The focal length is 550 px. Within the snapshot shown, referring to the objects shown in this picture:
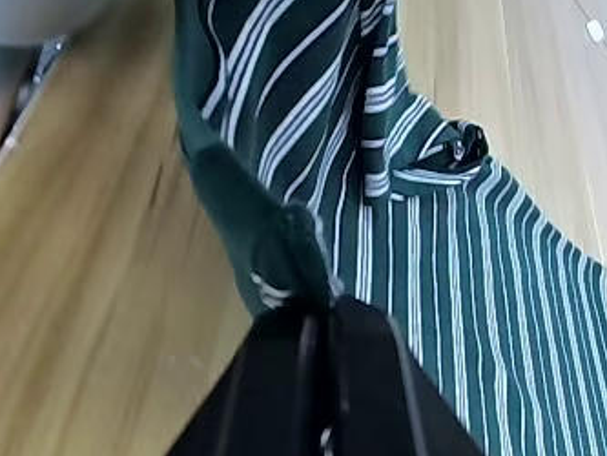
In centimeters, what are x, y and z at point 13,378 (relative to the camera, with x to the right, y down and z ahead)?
(-7.1, 3.7, 12.9)

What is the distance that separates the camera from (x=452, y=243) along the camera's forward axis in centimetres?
28.7

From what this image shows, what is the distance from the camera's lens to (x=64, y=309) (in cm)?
14.2

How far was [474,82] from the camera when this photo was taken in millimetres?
367

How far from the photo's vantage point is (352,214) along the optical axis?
24.1 cm

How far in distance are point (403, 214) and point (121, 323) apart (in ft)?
0.518

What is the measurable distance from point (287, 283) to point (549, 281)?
0.293 metres

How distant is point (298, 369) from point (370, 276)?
0.541 ft

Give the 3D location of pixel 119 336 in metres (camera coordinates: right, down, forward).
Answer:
(-0.050, 0.030, 0.147)

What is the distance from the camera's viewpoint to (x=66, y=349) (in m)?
0.138

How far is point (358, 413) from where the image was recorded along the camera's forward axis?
0.066 metres

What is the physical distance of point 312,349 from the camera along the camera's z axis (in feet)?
0.253

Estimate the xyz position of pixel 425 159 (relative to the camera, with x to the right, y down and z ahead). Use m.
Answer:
(0.063, -0.035, 0.293)

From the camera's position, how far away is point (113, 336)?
0.479 feet

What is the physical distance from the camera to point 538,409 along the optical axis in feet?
0.939
